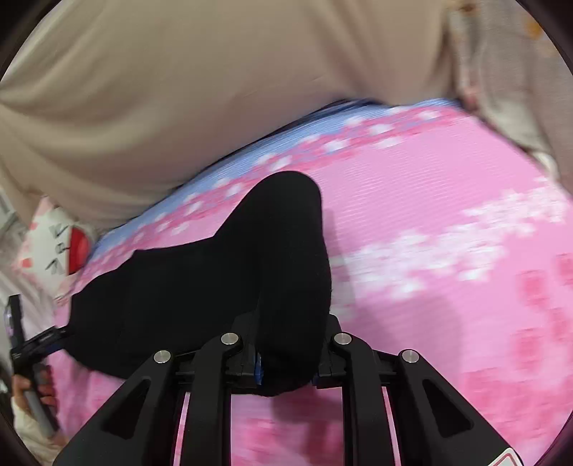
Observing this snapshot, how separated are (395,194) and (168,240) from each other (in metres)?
0.36

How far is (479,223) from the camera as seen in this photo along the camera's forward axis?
14.3cm

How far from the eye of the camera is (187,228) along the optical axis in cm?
35.0

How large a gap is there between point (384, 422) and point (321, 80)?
43.8 cm

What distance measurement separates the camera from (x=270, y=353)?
0.08m

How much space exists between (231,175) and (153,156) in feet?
0.59

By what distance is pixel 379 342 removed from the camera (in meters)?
0.13

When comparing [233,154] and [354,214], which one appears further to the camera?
[233,154]

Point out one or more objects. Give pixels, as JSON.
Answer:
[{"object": "cushion", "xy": [61, 247]}, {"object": "pants", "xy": [201, 280]}]

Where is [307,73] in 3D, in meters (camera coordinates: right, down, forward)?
(0.032, -0.291, 0.301)

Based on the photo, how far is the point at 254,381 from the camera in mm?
67

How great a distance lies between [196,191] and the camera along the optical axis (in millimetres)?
448

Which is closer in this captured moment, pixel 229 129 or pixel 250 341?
pixel 250 341

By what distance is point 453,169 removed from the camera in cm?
19.6

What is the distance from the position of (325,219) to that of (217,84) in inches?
11.35

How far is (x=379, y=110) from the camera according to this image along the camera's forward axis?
340mm

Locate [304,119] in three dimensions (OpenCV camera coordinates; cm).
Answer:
(3.3, -25.8, 41.6)

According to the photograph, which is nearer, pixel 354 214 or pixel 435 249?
pixel 435 249
